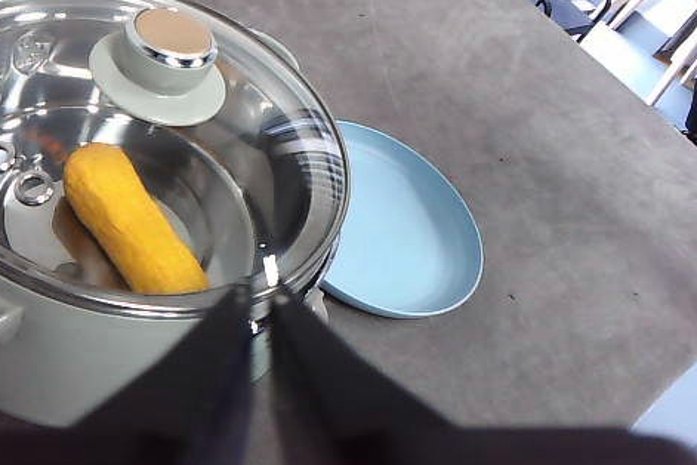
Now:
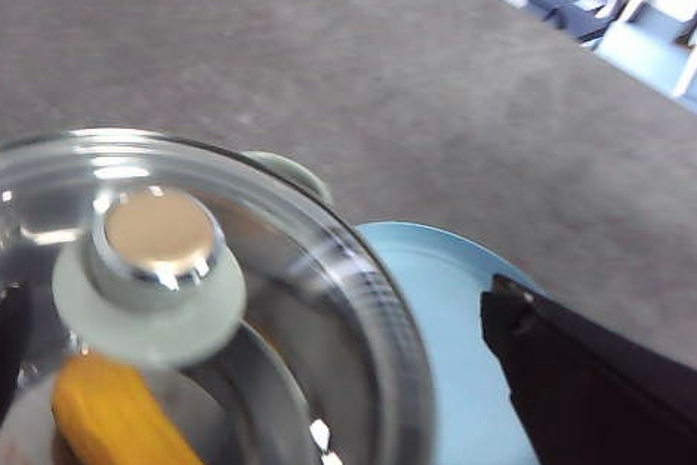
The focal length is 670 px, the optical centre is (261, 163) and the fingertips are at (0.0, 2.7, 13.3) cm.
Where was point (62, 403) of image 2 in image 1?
[73, 172]
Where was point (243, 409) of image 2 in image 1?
[205, 220]
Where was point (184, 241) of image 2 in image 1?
[189, 46]
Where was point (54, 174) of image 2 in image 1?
[94, 9]
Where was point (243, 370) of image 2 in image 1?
[209, 194]
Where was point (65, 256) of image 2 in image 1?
[101, 49]
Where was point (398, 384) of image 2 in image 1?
[324, 198]
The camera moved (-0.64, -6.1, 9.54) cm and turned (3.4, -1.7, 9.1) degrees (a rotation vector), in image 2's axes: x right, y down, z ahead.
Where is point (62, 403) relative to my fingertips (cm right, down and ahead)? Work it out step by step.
In image 1: (73, 172)
Lens distortion: small
With the camera's turn undone = (73, 172) rotated by (-3.4, 1.7, -9.1) degrees = (100, 239)
Disparity in y = 239 − 403 = -164 px
Pixels from centre = 239 − 163 = 76 px
Depth = (focal length × move down − pixels from centre × move ahead) ÷ disparity = (670 × (-6.1) − 76 × 9.54) ÷ (-164) = (-4087 − 725.04) ÷ (-164) = -4812.04 ÷ (-164) = 29.3 cm
Right of the camera = (x − centre x) × depth ÷ focal length = (62 − 261) × 29.3 ÷ 670 = -8.7 cm
Down from the camera = (y − centre y) × depth ÷ focal length = (403 − 163) × 29.3 ÷ 670 = 10.5 cm
From the fingertips = (right, down, depth) − fingertips = (-8.7, 10.5, 29.3) − (0.0, 2.7, 13.3) = (-8.7, 7.8, 16.0) cm
Would closing now pinch that exact spot? no
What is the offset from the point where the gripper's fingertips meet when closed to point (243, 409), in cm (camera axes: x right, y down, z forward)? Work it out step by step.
In image 1: (205, 220)
Lens distortion: small
With the camera's turn undone = (205, 220) rotated by (-3.4, 1.7, -9.1) degrees = (237, 267)
Disparity in y = 267 − 409 = -142 px
Pixels from centre = 267 − 163 = 104 px
Depth = (focal length × move down − pixels from centre × move ahead) ÷ disparity = (670 × (-6.1) − 104 × 9.54) ÷ (-142) = (-4087 − 992.16) ÷ (-142) = -5079.16 ÷ (-142) = 35.8 cm
Right of the camera = (x − centre x) × depth ÷ focal length = (243 − 261) × 35.8 ÷ 670 = -1.0 cm
Down from the camera = (y − centre y) × depth ÷ focal length = (409 − 163) × 35.8 ÷ 670 = 13.1 cm
From the fingertips = (right, down, depth) − fingertips = (-1.0, 13.1, 35.8) − (0.0, 2.7, 13.3) = (-1.0, 10.4, 22.5) cm
Would closing now pinch that exact spot? no
